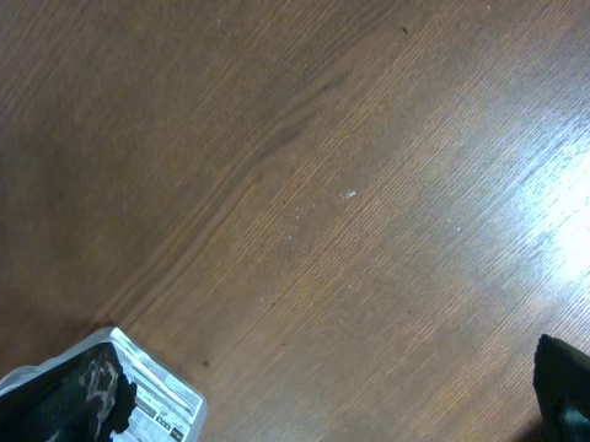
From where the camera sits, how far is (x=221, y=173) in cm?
30.7

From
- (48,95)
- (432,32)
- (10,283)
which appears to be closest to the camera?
(432,32)

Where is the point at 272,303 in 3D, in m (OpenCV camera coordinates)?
(-0.018, 0.066, 0.321)

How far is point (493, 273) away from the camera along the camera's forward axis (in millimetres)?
306

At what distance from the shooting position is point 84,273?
0.327 metres

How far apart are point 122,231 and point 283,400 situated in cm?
19.1

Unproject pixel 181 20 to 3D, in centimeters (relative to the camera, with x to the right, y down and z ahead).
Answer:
(-8.3, -14.6, 29.2)

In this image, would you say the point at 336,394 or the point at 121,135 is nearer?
the point at 121,135

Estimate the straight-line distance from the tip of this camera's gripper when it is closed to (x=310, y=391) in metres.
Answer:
0.259

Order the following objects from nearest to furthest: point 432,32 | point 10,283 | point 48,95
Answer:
1. point 432,32
2. point 48,95
3. point 10,283

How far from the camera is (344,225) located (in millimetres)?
307

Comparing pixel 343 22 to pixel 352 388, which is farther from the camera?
pixel 352 388

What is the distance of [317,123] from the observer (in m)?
0.297

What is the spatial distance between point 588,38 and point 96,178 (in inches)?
14.94

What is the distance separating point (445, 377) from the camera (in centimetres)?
32.2

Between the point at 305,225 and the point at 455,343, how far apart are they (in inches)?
6.09

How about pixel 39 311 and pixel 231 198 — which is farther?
pixel 39 311

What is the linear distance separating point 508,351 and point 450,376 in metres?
0.051

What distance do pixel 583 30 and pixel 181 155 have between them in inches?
12.10

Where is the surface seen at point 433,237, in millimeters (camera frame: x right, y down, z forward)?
(107, 13, 304)

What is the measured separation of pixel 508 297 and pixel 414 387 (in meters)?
0.105

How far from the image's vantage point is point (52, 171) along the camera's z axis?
316 mm

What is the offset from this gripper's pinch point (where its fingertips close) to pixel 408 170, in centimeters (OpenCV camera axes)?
(8.2, -7.3, 20.3)

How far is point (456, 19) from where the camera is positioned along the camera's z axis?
0.279m

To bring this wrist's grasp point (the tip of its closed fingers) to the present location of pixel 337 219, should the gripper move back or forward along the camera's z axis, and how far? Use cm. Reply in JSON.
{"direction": "forward", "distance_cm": 21.2}

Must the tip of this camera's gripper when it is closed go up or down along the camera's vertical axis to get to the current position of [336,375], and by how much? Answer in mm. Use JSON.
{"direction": "down", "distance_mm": 92}

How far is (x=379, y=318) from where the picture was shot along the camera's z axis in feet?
1.041
